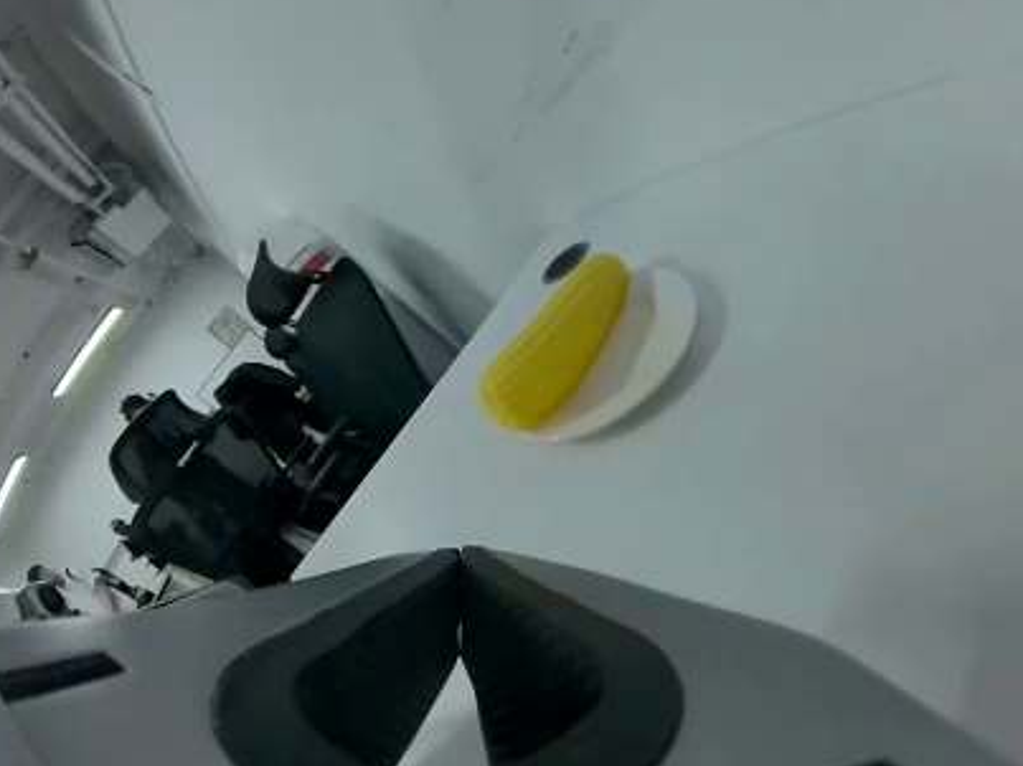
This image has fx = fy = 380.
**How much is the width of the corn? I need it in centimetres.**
5

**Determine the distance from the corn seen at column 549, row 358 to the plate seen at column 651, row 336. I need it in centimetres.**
7

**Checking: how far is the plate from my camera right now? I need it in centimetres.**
23

